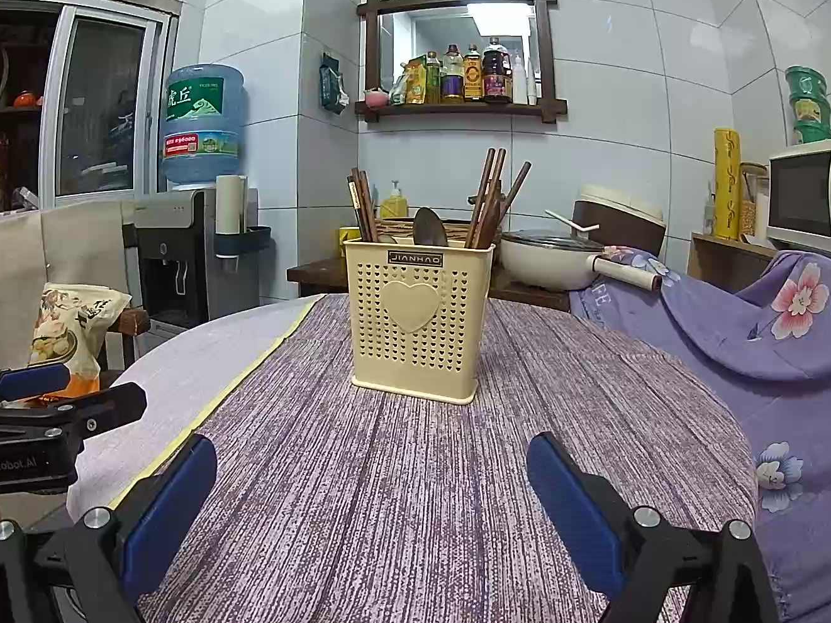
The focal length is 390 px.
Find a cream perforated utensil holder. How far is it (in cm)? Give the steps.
Position in the image: (417, 302)
Edges: (350, 319), (481, 325)
Apparent span = √((481 - 350)² + (325 - 319)²) = 131 px
Actual span ≈ 13.2 cm
Distance from the camera = focal length × actual span / apparent span = 390 × 13.2 / 131 = 39.3 cm
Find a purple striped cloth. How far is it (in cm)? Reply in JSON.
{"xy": [371, 568], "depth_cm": 19.0}
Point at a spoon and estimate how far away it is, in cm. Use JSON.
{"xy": [427, 228], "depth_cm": 39.6}
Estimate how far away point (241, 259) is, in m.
1.180
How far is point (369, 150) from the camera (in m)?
1.407
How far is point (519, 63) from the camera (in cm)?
101.9
